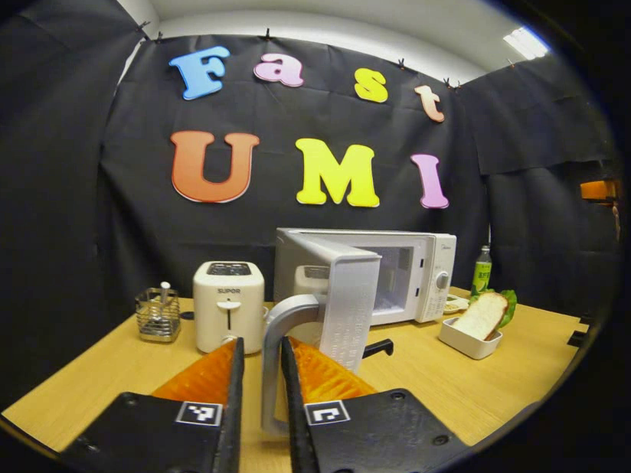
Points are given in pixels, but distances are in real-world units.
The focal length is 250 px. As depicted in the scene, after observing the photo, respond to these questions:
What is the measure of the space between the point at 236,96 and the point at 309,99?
29.8 centimetres

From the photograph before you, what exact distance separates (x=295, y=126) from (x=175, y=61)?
0.642 metres

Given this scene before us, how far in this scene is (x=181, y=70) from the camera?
67.0cm

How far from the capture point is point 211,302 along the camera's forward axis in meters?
0.334

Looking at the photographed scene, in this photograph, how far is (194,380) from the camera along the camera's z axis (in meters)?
0.078

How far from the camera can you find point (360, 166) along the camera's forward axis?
0.920 m

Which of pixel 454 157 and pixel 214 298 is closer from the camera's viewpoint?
pixel 214 298

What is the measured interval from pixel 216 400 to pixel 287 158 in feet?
2.804

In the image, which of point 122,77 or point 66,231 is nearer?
point 66,231

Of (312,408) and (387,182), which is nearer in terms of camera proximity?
(312,408)

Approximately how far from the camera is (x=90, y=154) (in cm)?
47.7

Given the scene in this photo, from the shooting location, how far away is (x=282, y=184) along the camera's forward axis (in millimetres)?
820

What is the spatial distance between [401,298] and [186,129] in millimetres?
884

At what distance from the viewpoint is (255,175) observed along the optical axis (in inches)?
30.88

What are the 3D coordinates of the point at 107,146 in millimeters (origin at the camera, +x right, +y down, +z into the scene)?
(-691, -363, 560)

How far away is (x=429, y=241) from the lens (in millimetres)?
505

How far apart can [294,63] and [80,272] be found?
124.8 cm

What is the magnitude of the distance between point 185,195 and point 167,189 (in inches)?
2.67

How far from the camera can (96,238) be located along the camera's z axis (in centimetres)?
52.8

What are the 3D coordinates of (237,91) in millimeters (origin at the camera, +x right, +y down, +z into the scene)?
(-269, -646, 763)

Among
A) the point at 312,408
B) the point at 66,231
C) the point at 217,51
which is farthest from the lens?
the point at 217,51

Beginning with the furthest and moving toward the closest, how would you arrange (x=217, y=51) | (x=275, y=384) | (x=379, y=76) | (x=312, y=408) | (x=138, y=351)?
(x=379, y=76) > (x=217, y=51) > (x=138, y=351) > (x=275, y=384) > (x=312, y=408)

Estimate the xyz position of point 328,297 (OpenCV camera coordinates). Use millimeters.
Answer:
(8, 37, 127)
